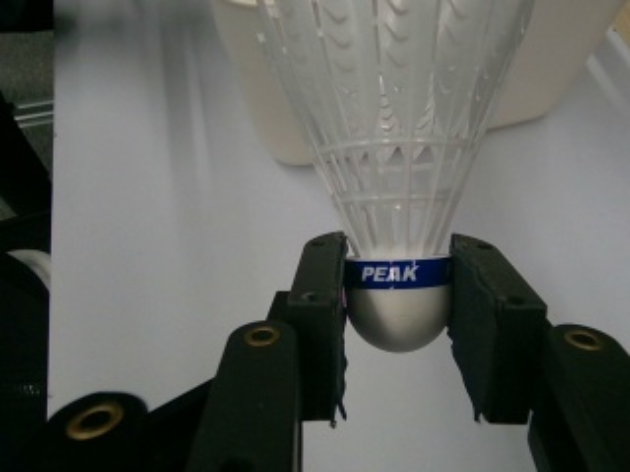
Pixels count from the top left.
The camera is separated from the white shuttlecock at pixel x=394, y=148 by 81 mm.
The distance between the lens and point x=402, y=107 is 78 mm.
From point x=284, y=193 to the white shuttlecock at pixel x=394, y=148 it is 246 mm.
Looking at point x=475, y=258 and point x=284, y=193, the one further back is point x=284, y=193.
In this image, the depth of point x=262, y=95 is roughly 257 mm.
The Euclidean distance from point x=475, y=258 to point x=558, y=118 measures 321 mm.
Going straight from point x=402, y=107 to point x=481, y=156 covers 278 mm.
The camera sees point x=558, y=118 at a depth of 339 mm.
